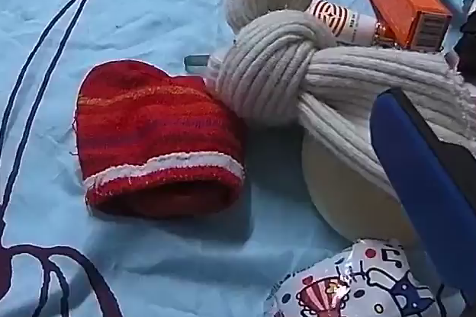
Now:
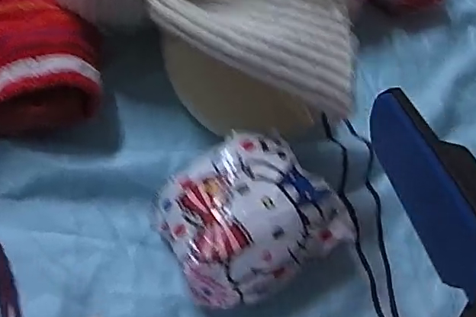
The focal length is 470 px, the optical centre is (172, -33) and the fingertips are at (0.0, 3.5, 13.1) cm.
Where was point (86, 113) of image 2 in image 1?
[225, 205]
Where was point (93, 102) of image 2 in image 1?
[233, 195]
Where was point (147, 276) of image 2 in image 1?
out of view
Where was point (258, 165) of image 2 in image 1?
[376, 272]
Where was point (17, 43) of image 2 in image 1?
[168, 131]
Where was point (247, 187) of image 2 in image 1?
[363, 292]
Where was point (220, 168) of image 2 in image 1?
[342, 272]
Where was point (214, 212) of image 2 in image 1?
[329, 311]
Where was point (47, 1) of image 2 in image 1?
[198, 89]
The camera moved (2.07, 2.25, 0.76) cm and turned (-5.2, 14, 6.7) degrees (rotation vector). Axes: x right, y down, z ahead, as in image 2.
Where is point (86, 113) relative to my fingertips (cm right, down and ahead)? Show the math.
In image 1: (225, 205)
Lens distortion: too large to triangulate
Depth by eye ≈ 16.9 cm
Right of the camera ≈ -3.2 cm
Down from the camera ≈ 5.5 cm
Offset = (right, down, depth) - fingertips = (-3.2, 5.5, 16.9) - (0.0, 3.5, 13.1) = (-3.2, 2.0, 3.8) cm
If I closed now, would that point be between the fingertips? no
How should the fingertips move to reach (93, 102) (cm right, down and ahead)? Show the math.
In image 1: (233, 195)
Lens distortion: too large to triangulate
Depth by eye ≈ 16.9 cm
Right of the camera ≈ -3.0 cm
Down from the camera ≈ 5.1 cm
Offset = (right, down, depth) - fingertips = (-3.0, 5.1, 16.9) - (0.0, 3.5, 13.1) = (-3.0, 1.6, 3.8) cm
If I closed now, would that point be between the fingertips? no
